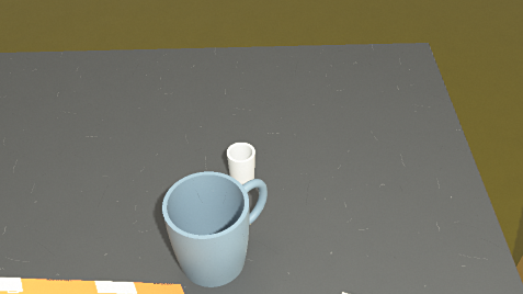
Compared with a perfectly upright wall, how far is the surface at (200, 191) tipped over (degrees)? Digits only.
2
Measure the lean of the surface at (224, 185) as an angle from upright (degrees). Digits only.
1
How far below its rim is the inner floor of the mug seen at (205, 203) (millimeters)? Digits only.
97
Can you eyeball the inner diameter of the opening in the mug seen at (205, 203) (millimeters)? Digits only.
81
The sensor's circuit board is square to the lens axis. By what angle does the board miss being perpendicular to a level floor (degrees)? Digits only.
45
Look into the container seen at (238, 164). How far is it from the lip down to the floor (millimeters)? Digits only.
39
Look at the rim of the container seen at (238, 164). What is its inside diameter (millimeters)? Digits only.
30
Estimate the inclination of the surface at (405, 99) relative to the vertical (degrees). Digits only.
90
